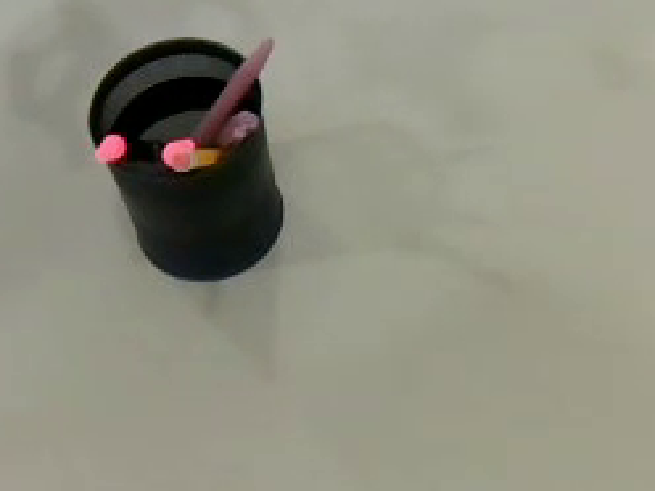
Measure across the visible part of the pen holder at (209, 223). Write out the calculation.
Actual size ~ 12.6 cm
Opposite edges: (144, 48), (246, 268)
Size in the image = sqrt((246 - 144)**2 + (268 - 48)**2) = 242 px
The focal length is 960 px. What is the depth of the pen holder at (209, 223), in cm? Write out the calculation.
Depth = focal length * actual size / size in the image = 960 * 12.6 / 242 = 50.0 cm
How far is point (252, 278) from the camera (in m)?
0.507
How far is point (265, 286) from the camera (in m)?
0.505
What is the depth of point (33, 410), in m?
0.495
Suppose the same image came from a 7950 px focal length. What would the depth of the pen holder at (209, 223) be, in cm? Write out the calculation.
Depth = focal length * actual size / size in the image = 7950 * 12.6 / 242 = 413.9 cm
